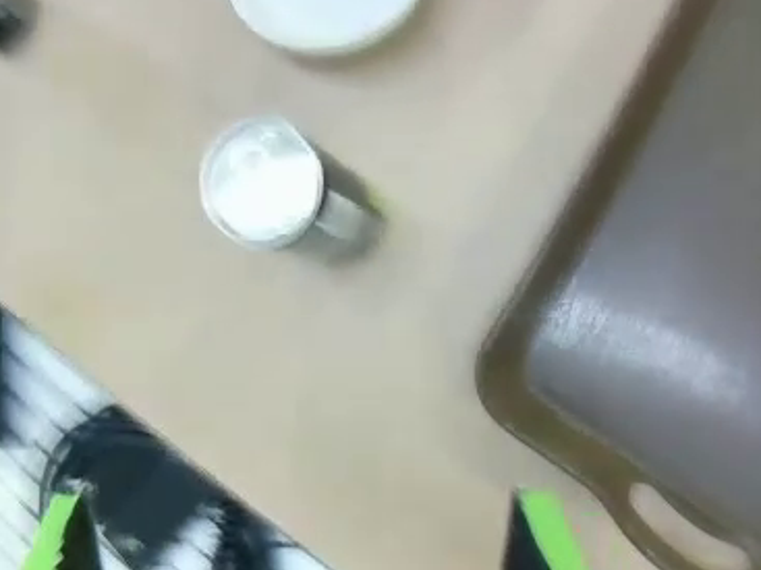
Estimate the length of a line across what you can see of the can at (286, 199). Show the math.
Physical size ~ 5.0 cm
Edges: (248, 247), (324, 152)
Apparent size = sqrt((324 - 248)**2 + (247 - 152)**2) = 122 px
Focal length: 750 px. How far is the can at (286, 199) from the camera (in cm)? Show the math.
Distance from the camera = focal length * physical size / apparent size = 750 * 5.0 / 122 = 30.7 cm
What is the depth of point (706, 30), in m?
0.342
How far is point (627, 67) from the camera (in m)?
0.360
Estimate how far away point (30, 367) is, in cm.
66.4
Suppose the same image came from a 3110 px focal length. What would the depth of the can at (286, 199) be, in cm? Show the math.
Distance from the camera = focal length * physical size / apparent size = 3110 * 5.0 / 122 = 127.5 cm
